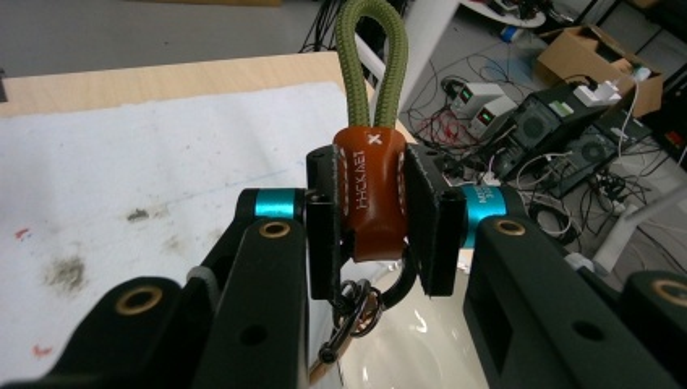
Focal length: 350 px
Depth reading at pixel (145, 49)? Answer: 1453 mm
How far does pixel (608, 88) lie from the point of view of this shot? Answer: 1421 mm
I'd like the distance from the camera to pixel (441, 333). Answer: 302 mm
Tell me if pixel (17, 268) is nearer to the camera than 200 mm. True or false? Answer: false
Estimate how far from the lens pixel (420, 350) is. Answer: 290 mm
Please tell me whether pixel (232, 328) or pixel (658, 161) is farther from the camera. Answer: pixel (658, 161)
